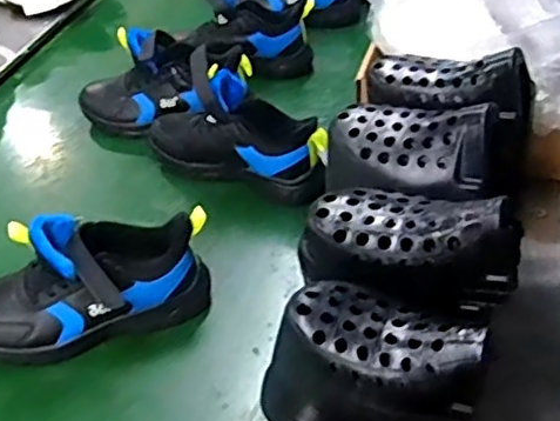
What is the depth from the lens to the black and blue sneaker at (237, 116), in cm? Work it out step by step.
Edge pixels: (169, 113), (308, 202)
Physical size across the line of sight ~ 20.4 cm
Apparent size = sqrt((308 - 169)**2 + (202 - 113)**2) = 165 px
Focal length ~ 690 px
Depth = focal length * physical size / apparent size = 690 * 20.4 / 165 = 85.3 cm
